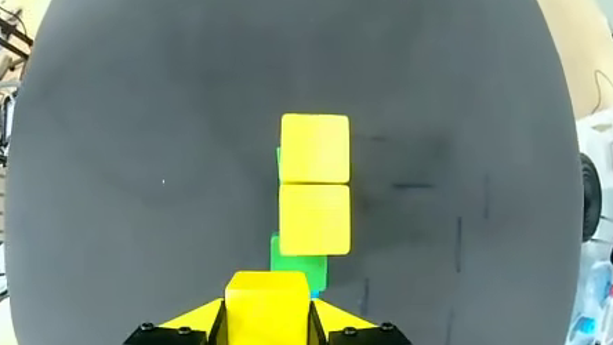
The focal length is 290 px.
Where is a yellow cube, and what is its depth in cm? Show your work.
Pixel: (314, 138)
Edges: (280, 148), (348, 148)
Apparent size = 348 - 280 = 68 px
True size: about 2.9 cm
Distance from the camera = focal length * true size / apparent size = 290 * 2.9 / 68 = 12.4 cm
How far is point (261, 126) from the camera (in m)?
0.215
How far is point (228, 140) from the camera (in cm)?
21.6
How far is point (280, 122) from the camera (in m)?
0.215
